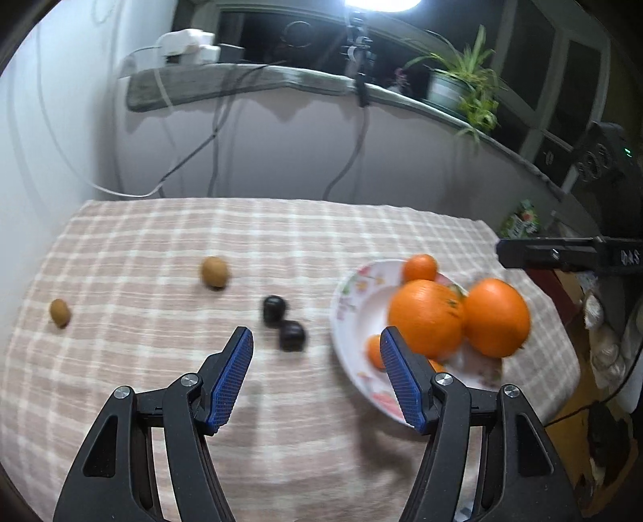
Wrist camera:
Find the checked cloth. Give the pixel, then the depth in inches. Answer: (160, 240), 9.7 inches
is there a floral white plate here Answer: yep
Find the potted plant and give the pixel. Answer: (461, 80)
